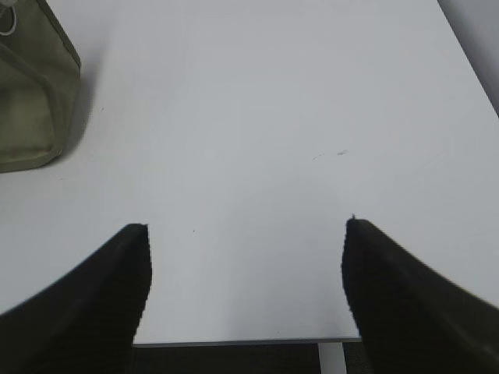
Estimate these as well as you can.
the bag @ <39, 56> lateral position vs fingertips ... Left 20.8 cm.
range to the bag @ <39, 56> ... 39.7 cm.
